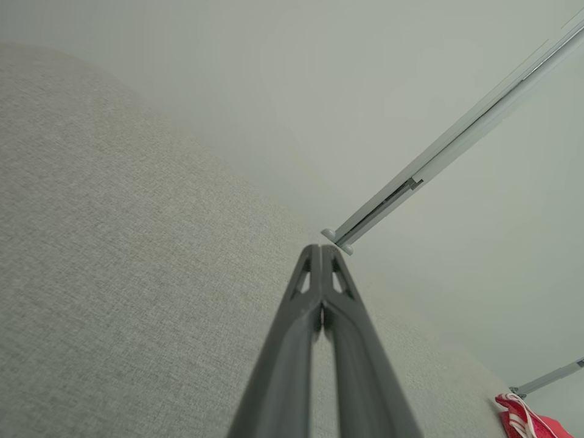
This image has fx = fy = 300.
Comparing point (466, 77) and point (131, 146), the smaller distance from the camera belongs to point (131, 146).
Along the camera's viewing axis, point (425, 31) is 577 millimetres out.
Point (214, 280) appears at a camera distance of 243 millimetres.
